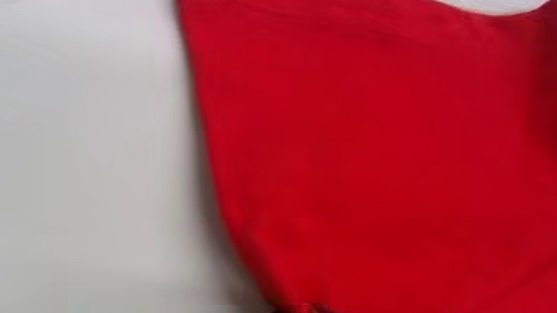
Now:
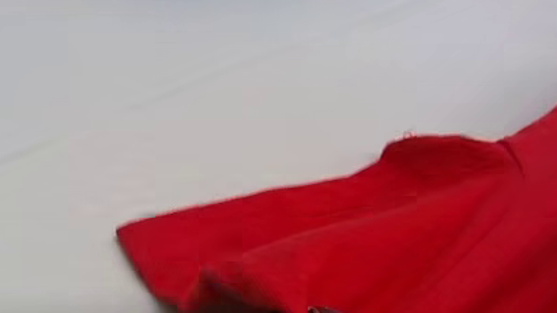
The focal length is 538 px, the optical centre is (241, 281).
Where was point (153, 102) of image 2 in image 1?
out of view
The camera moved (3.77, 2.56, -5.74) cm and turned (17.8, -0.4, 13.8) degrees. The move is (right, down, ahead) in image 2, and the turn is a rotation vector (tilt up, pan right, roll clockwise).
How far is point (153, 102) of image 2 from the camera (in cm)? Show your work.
Match in image 1: out of view, so can't triangulate
Depth by eye ~ 22.9 cm
